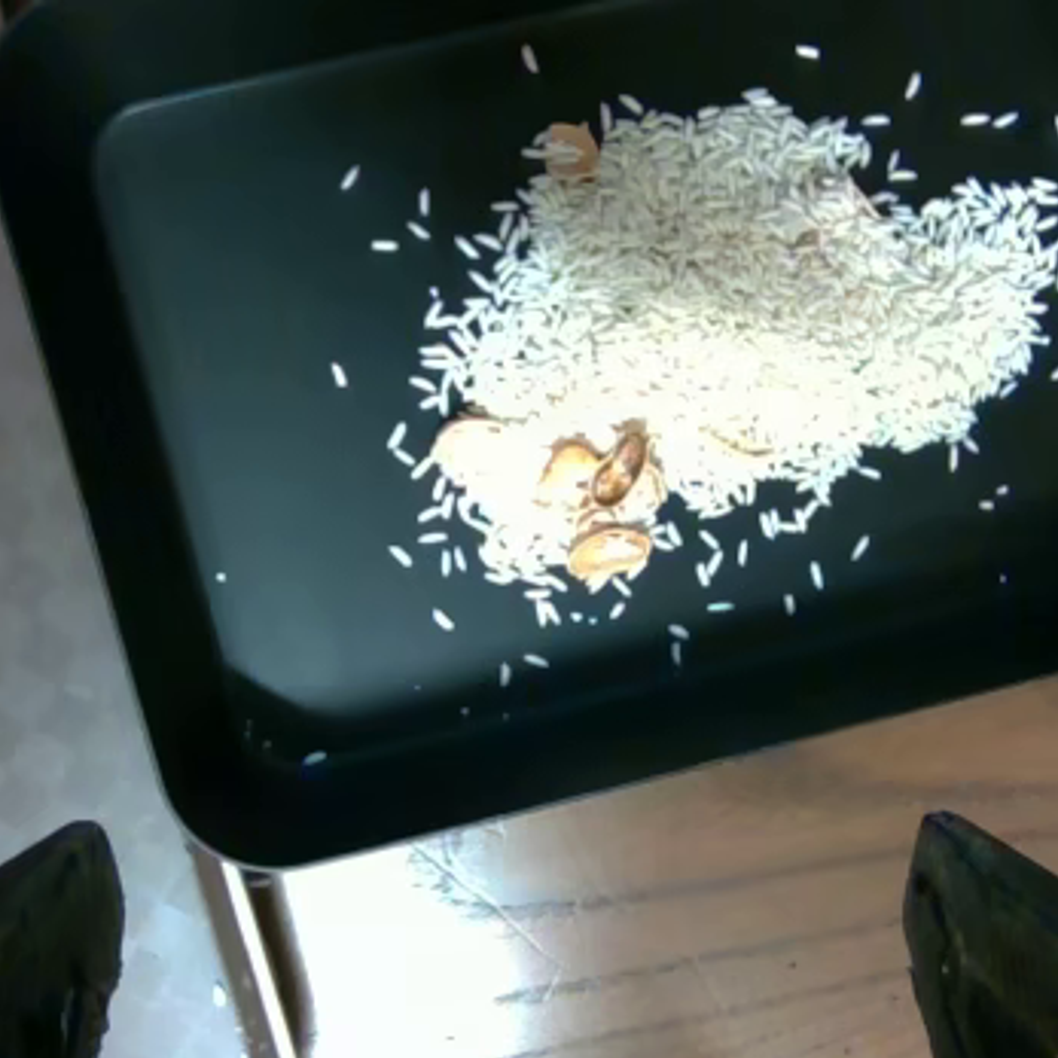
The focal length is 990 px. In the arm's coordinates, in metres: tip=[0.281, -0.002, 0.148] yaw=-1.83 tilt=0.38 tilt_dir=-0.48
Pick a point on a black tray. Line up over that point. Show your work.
Black tray: at (181, 117)
Spot straight below the gripper: (444, 644)
Error right in the image ≈ -0.063 m
Error up in the image ≈ 0.127 m
Image right, in the arm's axes = (cos(yaw), sin(yaw)) = (cos(-1.83), sin(-1.83)) = (-0.256, -0.967)
Image up, in the arm's axes = (-sin(yaw), cos(yaw)) = (0.967, -0.256)
Move = error right × image right + error up × image up = -0.063 × (-0.256, -0.967) + 0.127 × (0.967, -0.256) = (0.139, 0.028) m
Goal = tip + move = (0.281, -0.002) + (0.139, 0.028) = (0.420, 0.026) m
Distance to move = √(0.139² + 0.028²) = 0.142 m
Lined up already (within 0.02 m)? 0.142 ≥ 0.02, so no
